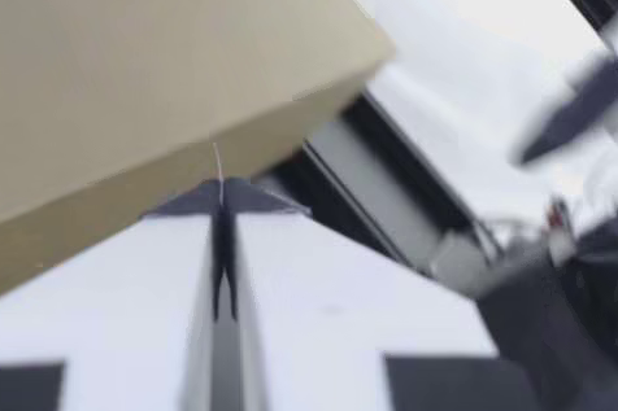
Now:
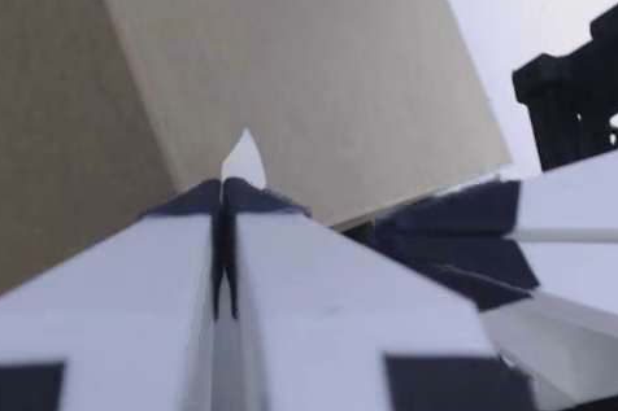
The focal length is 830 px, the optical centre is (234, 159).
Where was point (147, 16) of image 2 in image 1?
out of view
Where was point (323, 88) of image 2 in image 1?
[94, 60]
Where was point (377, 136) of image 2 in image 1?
[175, 82]
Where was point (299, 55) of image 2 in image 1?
[57, 40]
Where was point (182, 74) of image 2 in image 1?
out of view
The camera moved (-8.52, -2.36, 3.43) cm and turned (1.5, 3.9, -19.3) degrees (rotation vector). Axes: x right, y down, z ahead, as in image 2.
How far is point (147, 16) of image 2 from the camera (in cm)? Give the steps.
In image 1: out of view, so can't triangulate
Estimated depth ≈ 18.2 cm
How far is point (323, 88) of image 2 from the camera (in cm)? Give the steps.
In image 1: (94, 60)
Lens distortion: small
Without the rotation = (94, 60) rotated by (-1.5, -3.9, 19.3) degrees = (74, 30)
Disparity in x = 74 - 323 = -249 px
Pixels from centre = 74 - 234 = -160 px
Depth = (focal length * move right - pixels from centre * move ahead) / disparity = (830 * (-8.52) - (-160) * 3.43) / (-249) = (-7071.6 - (-548.8)) / (-249) = -6522.8 / (-249) = 26.2 cm
